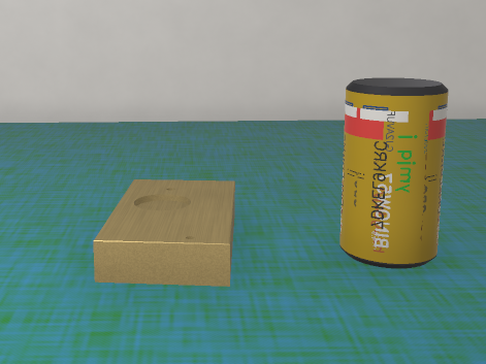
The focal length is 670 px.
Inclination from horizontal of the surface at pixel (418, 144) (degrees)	90°
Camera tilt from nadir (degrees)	75°
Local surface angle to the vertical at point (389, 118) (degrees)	0°
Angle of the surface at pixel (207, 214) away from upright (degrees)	90°
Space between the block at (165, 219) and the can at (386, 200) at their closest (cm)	7.7 centimetres
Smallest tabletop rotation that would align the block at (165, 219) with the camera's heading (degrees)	0°
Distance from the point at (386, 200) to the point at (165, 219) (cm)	14.9 centimetres
